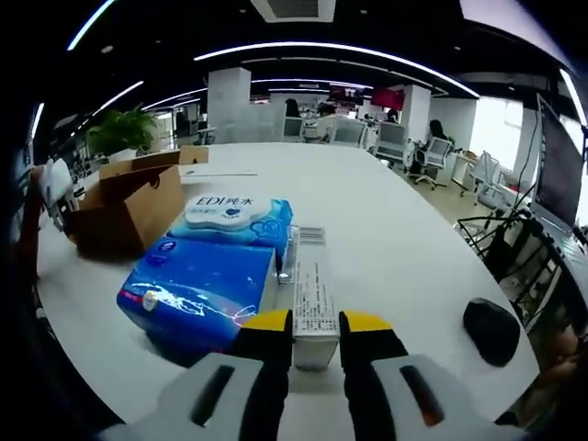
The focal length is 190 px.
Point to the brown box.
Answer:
(124, 208)

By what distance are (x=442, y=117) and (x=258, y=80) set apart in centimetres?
541.1

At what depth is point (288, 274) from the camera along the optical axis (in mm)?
214

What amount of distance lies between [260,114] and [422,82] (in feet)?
17.614

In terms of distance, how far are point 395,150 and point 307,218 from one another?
8.570 feet

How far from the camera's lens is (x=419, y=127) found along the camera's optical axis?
450.1 cm

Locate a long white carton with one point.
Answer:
(313, 303)

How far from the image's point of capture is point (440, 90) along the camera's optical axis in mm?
3513

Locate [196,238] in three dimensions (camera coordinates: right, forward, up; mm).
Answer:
(-113, 174, -14)

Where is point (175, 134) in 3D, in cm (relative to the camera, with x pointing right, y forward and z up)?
(-397.7, 439.0, 271.8)

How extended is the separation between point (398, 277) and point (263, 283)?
0.173m

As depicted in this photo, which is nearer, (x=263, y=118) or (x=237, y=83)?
(x=263, y=118)

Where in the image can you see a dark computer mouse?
(491, 331)

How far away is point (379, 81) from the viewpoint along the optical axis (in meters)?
4.405

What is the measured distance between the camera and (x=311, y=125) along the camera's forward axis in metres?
2.665

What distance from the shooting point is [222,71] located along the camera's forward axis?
373.8 centimetres

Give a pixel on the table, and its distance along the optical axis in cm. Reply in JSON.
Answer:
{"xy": [395, 248], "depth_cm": 27.1}

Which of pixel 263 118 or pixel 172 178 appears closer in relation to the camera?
pixel 172 178

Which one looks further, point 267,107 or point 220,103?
point 220,103

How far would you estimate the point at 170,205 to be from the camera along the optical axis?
0.926 ft

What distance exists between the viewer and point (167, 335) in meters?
0.096
